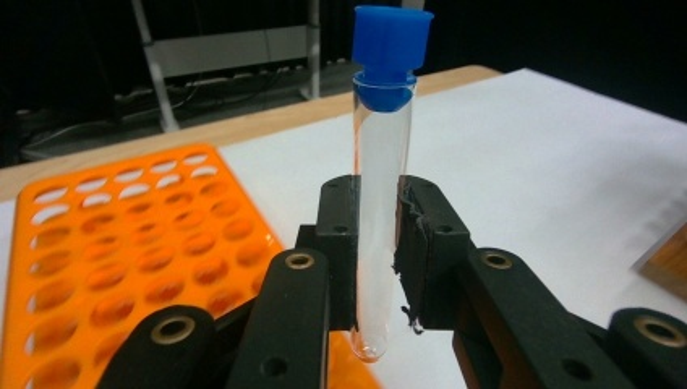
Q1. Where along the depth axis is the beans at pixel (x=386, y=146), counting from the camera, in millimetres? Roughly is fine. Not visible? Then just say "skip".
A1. skip

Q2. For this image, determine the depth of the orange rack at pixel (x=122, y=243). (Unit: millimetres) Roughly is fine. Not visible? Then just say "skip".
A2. The orange rack at pixel (x=122, y=243) sits about 192 mm away.

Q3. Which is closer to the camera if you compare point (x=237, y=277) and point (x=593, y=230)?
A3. point (x=237, y=277)

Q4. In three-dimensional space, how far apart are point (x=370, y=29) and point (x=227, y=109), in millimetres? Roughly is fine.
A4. Looks like 1925 mm.

